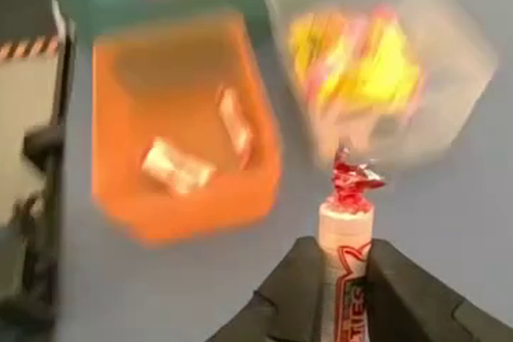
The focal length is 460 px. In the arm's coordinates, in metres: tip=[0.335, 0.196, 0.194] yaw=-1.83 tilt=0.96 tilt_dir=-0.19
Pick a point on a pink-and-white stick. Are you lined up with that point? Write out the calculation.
Pink-and-white stick: at (345, 331)
Where the gripper would land if it went straight down: (351, 255)
Error right in the image ≈ -0.003 m
Error up in the image ≈ -0.017 m
Image right, in the arm's axes = (cos(yaw), sin(yaw)) = (cos(-1.83), sin(-1.83)) = (-0.256, -0.967)
Image up, in the arm's axes = (-sin(yaw), cos(yaw)) = (0.967, -0.256)
Move = error right * image right + error up * image up = -0.003 * (-0.256, -0.967) + (-0.017) * (0.967, -0.256) = (-0.016, 0.007) m
Goal = tip + move = (0.335, 0.196) + (-0.016, 0.007) = (0.319, 0.203) m
Length of the move = sqrt((-0.016)^2 + 0.007^2) = 0.017 m
Lined up (within 0.02 m)? 0.017 < 0.02, so yes
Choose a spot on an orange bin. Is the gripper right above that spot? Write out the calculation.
Orange bin: at (183, 134)
Where the gripper would land if it went straight down: (351, 255)
Error right in the image ≈ -0.143 m
Error up in the image ≈ 0.214 m
Image right, in the arm's axes = (cos(yaw), sin(yaw)) = (cos(-1.83), sin(-1.83)) = (-0.256, -0.967)
Image up, in the arm's axes = (-sin(yaw), cos(yaw)) = (0.967, -0.256)
Move = error right * image right + error up * image up = -0.143 * (-0.256, -0.967) + 0.214 * (0.967, -0.256) = (0.244, 0.083) m
Goal = tip + move = (0.335, 0.196) + (0.244, 0.083) = (0.579, 0.279) m
Length of the move = sqrt(0.244^2 + 0.083^2) = 0.258 m
Lined up (within 0.02 m)? 0.258 >= 0.02, so no
